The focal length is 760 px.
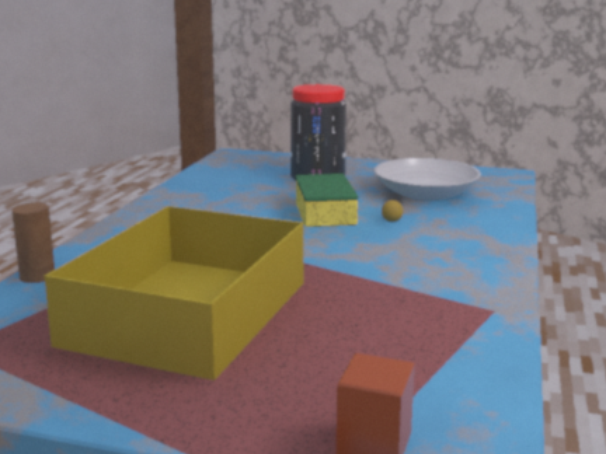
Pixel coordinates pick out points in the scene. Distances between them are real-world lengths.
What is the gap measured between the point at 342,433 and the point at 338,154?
2.029 ft

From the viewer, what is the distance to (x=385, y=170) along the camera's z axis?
3.465 feet

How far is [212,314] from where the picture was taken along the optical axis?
1.842 ft

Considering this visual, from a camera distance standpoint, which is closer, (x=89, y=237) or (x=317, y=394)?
(x=317, y=394)

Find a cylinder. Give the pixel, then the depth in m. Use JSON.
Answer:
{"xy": [32, 241], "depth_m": 0.734}

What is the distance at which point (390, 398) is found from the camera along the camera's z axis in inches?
18.25

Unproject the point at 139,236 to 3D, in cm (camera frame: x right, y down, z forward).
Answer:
(-15.5, 0.9, 72.9)

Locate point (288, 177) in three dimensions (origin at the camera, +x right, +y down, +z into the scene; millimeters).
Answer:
(-21, -72, 1106)

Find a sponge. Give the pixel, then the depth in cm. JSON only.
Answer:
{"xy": [326, 201], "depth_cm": 89.3}

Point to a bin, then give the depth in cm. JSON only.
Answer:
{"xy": [183, 269], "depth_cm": 77.2}

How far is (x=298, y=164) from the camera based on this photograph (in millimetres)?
1061

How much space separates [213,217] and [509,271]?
0.997 feet

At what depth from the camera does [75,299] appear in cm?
60.3

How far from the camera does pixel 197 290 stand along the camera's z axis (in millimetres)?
724

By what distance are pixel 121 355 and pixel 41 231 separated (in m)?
0.20

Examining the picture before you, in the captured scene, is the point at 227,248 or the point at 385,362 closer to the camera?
the point at 385,362

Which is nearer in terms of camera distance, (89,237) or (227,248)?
(227,248)

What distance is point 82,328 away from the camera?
60.9cm

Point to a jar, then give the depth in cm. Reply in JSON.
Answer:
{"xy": [317, 131], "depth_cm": 103.3}

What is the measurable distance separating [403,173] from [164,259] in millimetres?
421

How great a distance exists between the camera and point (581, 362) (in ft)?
7.16
